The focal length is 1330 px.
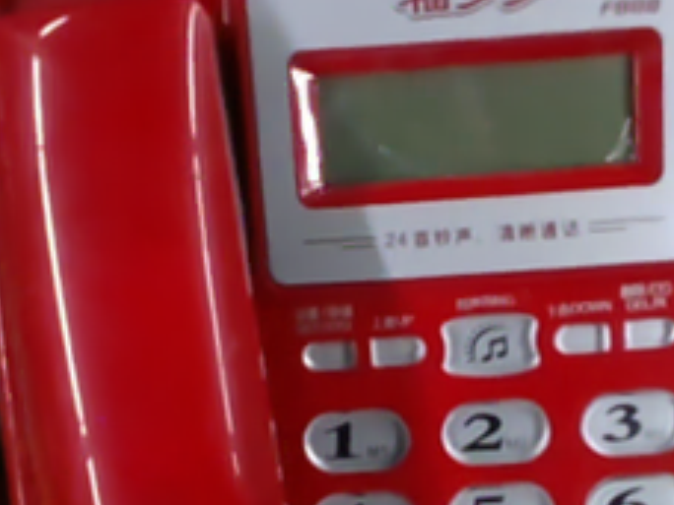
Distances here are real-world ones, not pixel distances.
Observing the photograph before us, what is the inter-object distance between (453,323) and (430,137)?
40 millimetres

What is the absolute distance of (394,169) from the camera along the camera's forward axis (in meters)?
0.280

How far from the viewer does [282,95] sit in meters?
0.279

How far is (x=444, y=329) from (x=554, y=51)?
6.2 centimetres

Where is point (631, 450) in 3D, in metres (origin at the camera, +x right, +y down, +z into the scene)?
(0.063, 0.043, 0.285)

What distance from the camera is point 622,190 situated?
279 millimetres

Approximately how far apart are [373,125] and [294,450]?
0.073 metres

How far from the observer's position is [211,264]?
26.5cm

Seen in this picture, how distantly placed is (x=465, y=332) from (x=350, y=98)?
0.180 feet

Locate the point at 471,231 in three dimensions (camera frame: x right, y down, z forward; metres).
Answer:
(0.028, -0.004, 0.281)

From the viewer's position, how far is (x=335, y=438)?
28.9cm

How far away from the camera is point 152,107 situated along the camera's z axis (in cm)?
26.8

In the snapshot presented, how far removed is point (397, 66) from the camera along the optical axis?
0.909ft

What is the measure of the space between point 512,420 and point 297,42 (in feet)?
0.302

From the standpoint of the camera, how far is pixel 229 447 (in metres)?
0.262

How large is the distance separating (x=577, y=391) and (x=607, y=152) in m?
0.051

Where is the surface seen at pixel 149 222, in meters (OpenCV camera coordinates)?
(-0.037, -0.006, 0.266)

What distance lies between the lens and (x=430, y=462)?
28.7 cm
